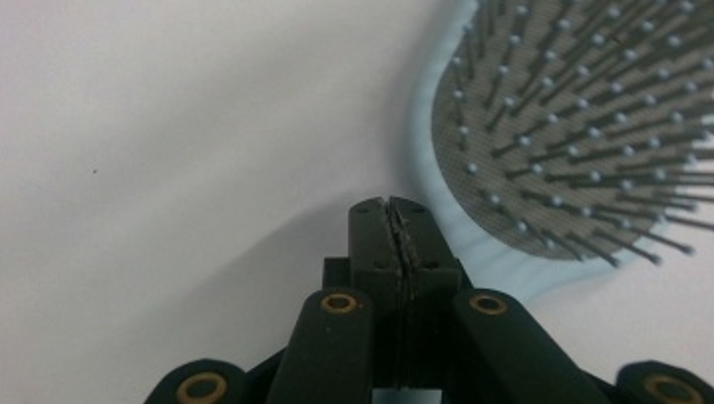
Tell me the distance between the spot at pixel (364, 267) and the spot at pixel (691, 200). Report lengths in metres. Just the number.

0.102

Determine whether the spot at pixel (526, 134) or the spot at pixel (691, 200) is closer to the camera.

spot at pixel (526, 134)

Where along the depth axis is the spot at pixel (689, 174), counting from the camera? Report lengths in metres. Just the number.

0.122

